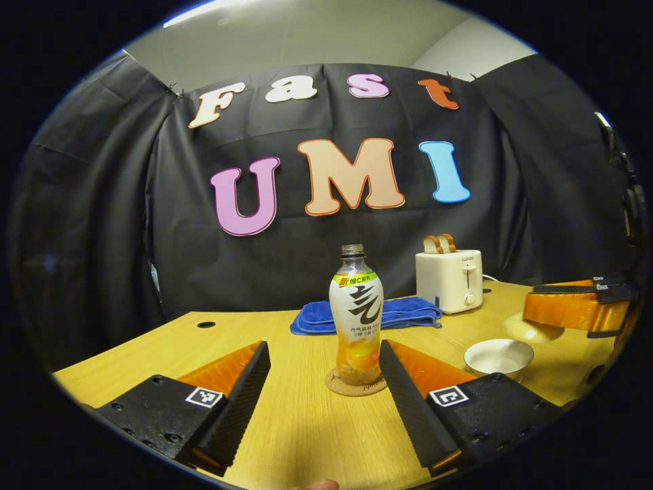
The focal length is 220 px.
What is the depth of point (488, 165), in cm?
66.8
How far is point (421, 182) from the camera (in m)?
0.716
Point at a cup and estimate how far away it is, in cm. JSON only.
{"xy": [487, 351], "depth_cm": 17.3}
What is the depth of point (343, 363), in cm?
22.1
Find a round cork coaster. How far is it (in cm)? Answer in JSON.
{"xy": [336, 385], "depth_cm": 22.6}
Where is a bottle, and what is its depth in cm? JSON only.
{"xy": [354, 286], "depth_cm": 20.7}
